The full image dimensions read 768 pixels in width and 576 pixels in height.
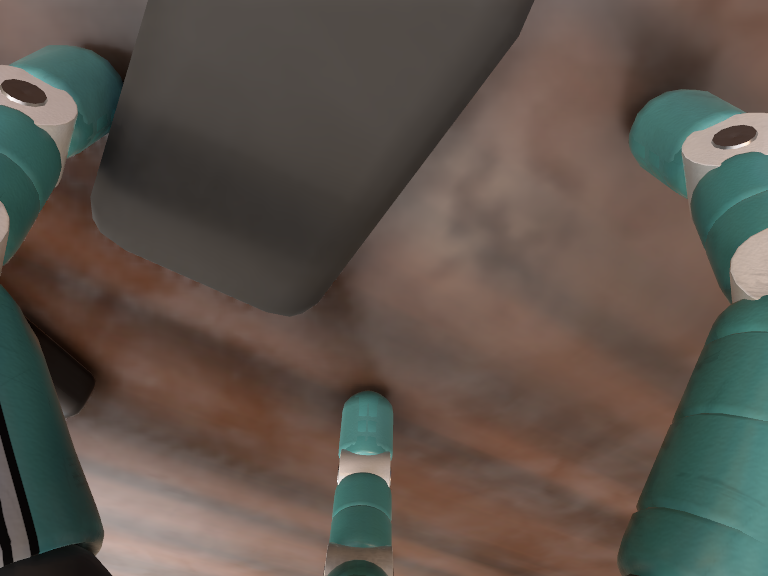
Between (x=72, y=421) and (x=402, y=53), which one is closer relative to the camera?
(x=402, y=53)

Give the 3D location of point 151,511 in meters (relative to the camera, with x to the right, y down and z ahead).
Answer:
(-0.115, 0.110, 0.247)

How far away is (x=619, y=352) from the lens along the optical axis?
0.548 feet

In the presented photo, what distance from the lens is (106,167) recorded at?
0.341 feet

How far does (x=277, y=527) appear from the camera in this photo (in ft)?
0.84

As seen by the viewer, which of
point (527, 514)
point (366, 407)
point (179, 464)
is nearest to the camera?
point (366, 407)

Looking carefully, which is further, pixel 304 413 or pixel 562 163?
pixel 304 413

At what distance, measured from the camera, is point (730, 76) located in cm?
11.0

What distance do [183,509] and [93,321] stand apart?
12.8cm

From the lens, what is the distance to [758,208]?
0.07 meters

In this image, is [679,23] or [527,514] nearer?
[679,23]

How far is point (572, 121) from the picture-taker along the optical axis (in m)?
0.12

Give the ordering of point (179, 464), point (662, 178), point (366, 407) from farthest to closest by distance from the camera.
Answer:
1. point (179, 464)
2. point (366, 407)
3. point (662, 178)

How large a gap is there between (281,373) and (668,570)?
0.14m

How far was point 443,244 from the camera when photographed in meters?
0.14

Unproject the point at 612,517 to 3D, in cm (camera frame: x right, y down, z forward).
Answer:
(11.0, 11.1, 24.2)

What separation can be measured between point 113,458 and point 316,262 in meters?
0.16

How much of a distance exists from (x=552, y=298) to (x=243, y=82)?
10.7 cm

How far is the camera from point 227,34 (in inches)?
3.27

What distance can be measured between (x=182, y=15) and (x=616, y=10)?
8.4 centimetres

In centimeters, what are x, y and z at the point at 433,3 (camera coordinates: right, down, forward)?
(0.8, -4.5, 8.0)

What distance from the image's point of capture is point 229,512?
24.6 centimetres

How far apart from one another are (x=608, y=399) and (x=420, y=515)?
0.371 feet
